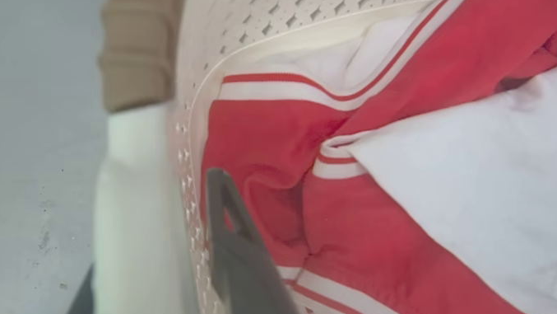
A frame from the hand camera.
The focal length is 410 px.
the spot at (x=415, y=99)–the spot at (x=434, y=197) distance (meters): 0.047
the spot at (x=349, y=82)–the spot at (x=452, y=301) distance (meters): 0.112
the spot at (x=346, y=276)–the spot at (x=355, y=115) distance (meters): 0.079
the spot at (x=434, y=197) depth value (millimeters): 196
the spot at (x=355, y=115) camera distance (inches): 8.3
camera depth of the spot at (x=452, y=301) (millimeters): 201
